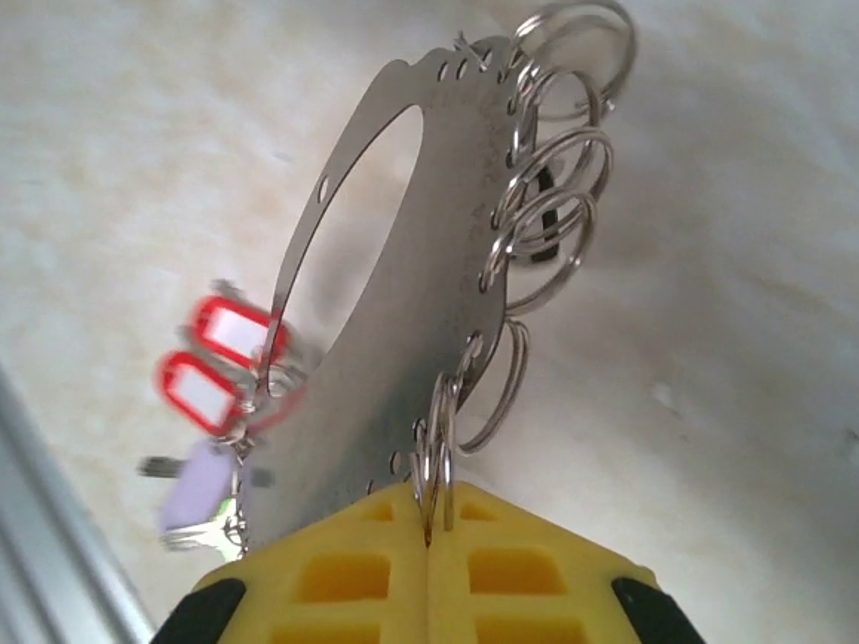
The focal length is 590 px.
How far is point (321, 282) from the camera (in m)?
0.232
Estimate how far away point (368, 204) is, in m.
0.232
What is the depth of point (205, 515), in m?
0.230
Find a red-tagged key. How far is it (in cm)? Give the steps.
Location: (195, 388)
Opposite edges: (183, 411), (214, 371)
Size in pixels = √((214 - 183)² + (411 - 371)²) = 51 px
Physical size ≈ 2.2 cm
Distance = focal length · physical size / size in pixels = 590 · 2.2 / 51 = 25.5 cm
